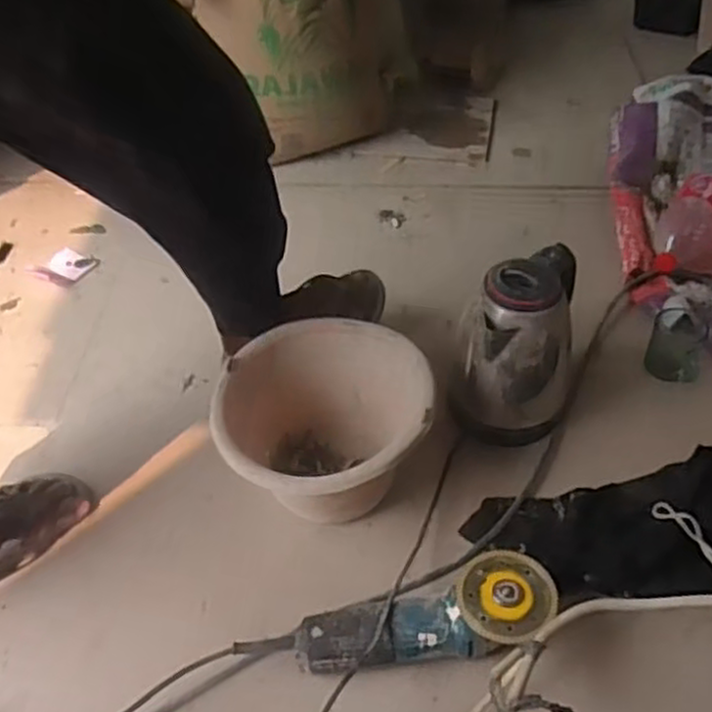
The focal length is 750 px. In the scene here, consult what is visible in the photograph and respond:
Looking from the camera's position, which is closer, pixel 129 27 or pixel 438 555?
pixel 129 27

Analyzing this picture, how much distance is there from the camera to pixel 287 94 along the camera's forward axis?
1309 millimetres

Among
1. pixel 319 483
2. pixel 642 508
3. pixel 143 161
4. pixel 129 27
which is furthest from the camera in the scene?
pixel 642 508

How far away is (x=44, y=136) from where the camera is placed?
615 mm

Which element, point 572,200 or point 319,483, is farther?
point 572,200

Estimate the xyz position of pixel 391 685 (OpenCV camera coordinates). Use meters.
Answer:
(0.038, 0.351, 0.794)

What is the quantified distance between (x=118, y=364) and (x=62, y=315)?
0.162 m

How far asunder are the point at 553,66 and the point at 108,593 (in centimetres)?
139.6

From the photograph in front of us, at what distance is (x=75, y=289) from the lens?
124.0 cm

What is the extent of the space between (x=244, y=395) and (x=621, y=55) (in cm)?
127.1

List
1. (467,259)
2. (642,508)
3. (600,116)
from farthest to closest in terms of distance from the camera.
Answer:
1. (600,116)
2. (467,259)
3. (642,508)

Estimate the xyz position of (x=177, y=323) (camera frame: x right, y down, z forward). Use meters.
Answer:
(-0.281, -0.052, 1.173)

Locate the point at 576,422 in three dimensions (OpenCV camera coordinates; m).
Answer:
(0.297, 0.089, 1.004)

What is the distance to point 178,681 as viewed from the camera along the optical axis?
0.769 meters

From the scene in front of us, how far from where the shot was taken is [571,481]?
0.931 meters

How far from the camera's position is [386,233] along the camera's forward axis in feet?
4.273

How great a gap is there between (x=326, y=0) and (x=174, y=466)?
785 millimetres

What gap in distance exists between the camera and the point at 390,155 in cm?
144.5

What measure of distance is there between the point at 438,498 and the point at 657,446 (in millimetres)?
292

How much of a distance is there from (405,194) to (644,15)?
2.758ft

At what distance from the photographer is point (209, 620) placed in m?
0.854

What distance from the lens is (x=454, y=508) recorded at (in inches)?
36.48

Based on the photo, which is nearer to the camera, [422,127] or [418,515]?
[418,515]
